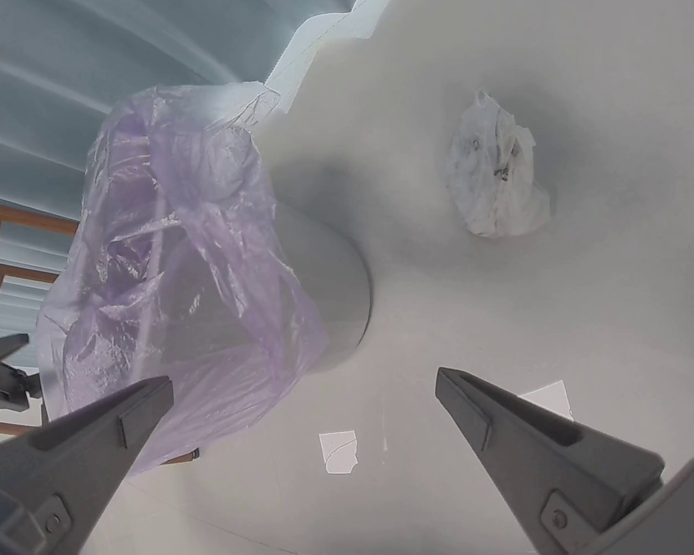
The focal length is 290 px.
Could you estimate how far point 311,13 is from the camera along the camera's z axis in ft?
1.286

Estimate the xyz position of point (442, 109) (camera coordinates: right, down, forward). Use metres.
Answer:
(0.117, -0.191, 0.295)

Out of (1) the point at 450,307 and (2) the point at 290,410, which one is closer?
(1) the point at 450,307

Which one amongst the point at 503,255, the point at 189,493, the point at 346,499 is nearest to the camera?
the point at 503,255

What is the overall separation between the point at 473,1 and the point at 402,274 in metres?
0.393

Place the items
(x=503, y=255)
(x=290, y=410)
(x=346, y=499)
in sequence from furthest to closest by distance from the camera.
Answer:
1. (x=290, y=410)
2. (x=346, y=499)
3. (x=503, y=255)

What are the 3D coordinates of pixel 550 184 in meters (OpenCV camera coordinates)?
(0.192, -0.080, 0.230)

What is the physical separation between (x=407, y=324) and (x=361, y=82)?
0.339m

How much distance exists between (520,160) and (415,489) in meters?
0.307

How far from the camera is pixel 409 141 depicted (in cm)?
31.4

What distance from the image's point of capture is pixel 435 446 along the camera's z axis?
0.836ft

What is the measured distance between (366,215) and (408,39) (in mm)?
273

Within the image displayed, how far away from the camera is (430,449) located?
25.6cm

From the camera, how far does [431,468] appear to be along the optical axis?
0.825ft

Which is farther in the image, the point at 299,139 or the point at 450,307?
the point at 299,139

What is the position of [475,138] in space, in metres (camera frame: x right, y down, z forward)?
(0.107, -0.108, 0.207)

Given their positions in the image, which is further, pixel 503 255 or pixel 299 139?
pixel 299 139

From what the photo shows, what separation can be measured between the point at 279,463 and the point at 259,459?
1.78 inches

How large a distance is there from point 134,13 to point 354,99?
0.360 metres

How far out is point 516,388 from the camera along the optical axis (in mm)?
226

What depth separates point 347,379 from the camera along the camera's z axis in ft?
1.052

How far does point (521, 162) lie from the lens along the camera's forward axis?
0.188 meters

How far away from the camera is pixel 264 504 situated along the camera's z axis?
1.168 ft
